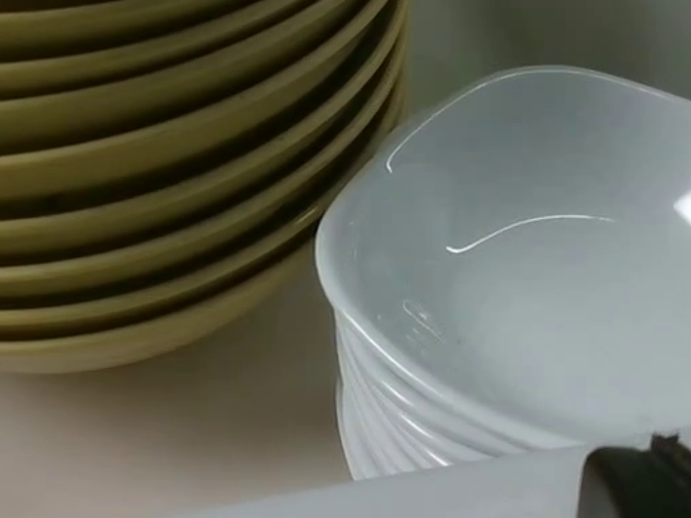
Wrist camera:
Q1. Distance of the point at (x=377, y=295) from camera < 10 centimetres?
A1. no

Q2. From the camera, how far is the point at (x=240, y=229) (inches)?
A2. roughly 13.2 inches

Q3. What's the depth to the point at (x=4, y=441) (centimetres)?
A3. roughly 41.2 centimetres

